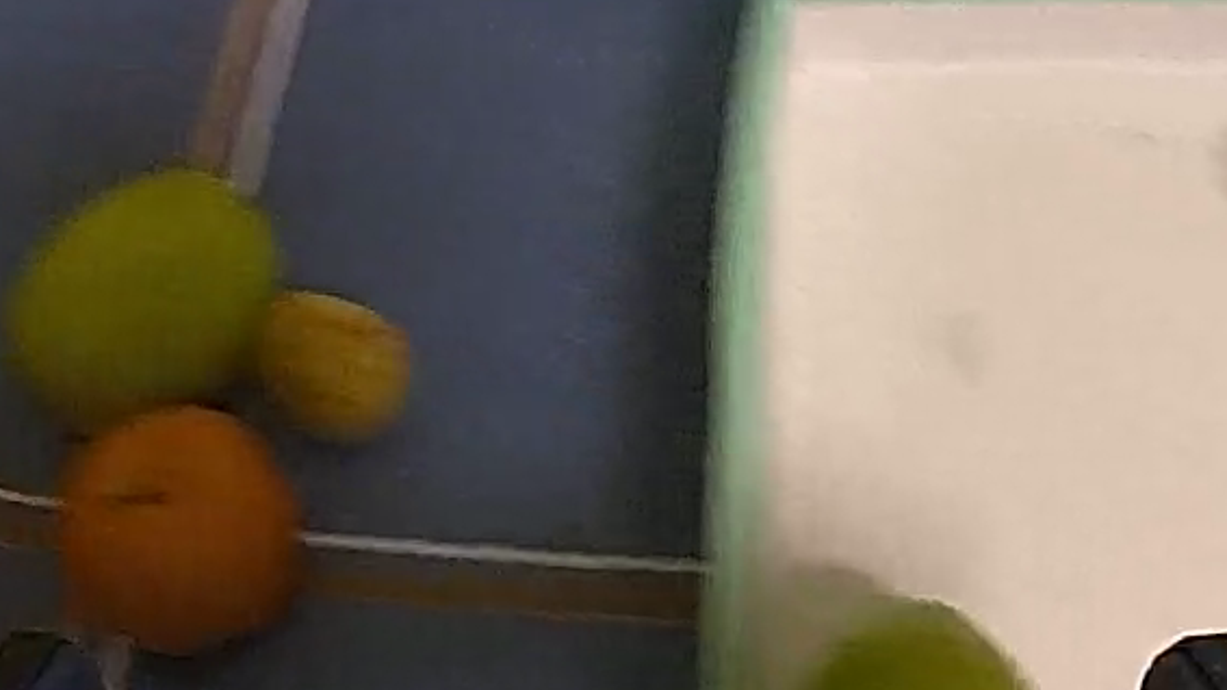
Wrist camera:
(1) With y pointing up, when moving the mouse from the orange at column 181, row 530 to the small yellow fruit at column 332, row 367, is the vertical offset negative or positive?
Solution: Positive
(2) If one arm comes in from the left edge of the photo and another from the right, which arm is farther from the small yellow fruit at column 332, row 367, left or right?
Solution: Right
